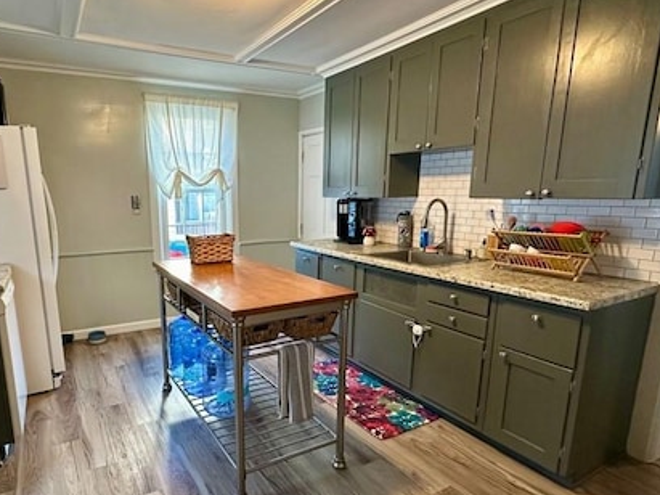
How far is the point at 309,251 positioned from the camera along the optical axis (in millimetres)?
3644

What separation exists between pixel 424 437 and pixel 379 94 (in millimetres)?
2413

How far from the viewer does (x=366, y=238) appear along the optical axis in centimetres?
367

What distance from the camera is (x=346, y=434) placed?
96.9 inches

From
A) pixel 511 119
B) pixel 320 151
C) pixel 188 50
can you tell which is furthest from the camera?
pixel 320 151

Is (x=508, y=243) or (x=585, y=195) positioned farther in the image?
(x=508, y=243)

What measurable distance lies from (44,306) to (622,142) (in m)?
3.44

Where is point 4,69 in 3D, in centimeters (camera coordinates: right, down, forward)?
(-268, -146, 316)

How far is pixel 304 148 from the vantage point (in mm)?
4871

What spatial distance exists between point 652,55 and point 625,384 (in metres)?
1.52

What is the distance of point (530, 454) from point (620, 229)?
49.2 inches

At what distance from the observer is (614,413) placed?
2335 mm

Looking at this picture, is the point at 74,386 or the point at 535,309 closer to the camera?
the point at 535,309

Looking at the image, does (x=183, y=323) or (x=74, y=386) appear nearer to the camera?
(x=74, y=386)

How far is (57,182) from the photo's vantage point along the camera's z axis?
11.3 ft

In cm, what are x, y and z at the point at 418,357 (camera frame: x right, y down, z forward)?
(53, 71, 276)

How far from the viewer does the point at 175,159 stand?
4.02 meters

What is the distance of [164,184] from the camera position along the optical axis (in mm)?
3972

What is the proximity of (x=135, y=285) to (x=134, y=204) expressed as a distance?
806 mm

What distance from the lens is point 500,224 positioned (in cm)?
301

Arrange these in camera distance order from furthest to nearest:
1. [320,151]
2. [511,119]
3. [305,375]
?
[320,151], [511,119], [305,375]

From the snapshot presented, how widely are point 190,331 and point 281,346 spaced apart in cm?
192

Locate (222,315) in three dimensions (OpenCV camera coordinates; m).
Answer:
(-0.48, 0.30, 1.77)
